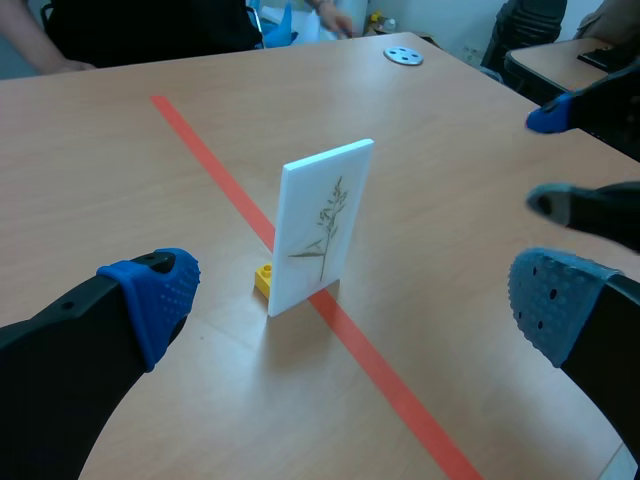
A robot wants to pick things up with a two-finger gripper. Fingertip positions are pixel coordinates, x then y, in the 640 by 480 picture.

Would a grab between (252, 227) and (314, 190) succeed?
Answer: No

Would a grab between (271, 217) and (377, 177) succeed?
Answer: Yes

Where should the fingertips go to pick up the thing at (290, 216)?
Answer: [[272, 214], [371, 174]]

